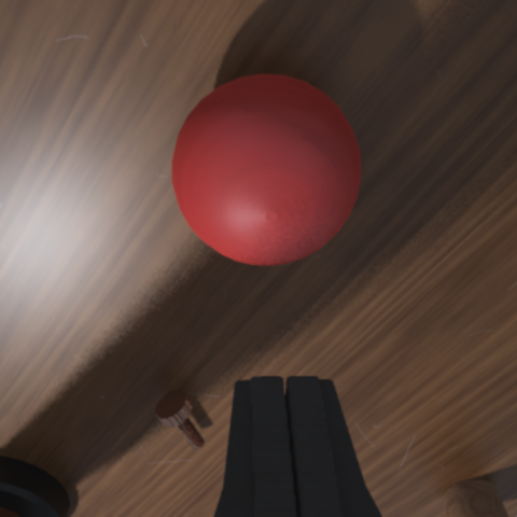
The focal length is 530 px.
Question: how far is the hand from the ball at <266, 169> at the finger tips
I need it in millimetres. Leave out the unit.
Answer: 76

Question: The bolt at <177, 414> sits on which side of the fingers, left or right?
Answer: left

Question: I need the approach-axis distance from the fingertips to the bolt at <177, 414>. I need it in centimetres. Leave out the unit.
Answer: 11.4

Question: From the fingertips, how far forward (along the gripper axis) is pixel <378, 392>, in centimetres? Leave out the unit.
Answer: 13.2

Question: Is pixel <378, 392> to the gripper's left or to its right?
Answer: right

